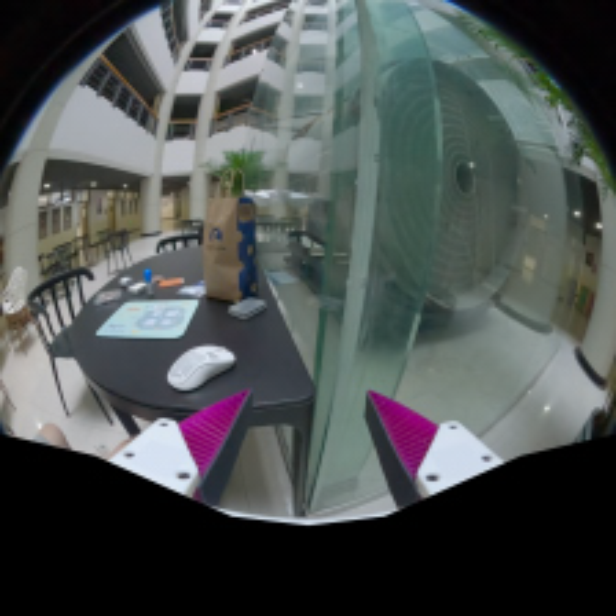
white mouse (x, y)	(x=199, y=364)
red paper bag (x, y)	no red paper bag in this image
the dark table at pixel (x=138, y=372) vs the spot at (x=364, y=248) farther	the dark table at pixel (x=138, y=372)
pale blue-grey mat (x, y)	(x=147, y=320)
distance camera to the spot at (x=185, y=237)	190.4 centimeters
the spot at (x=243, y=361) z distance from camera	41.7 centimeters
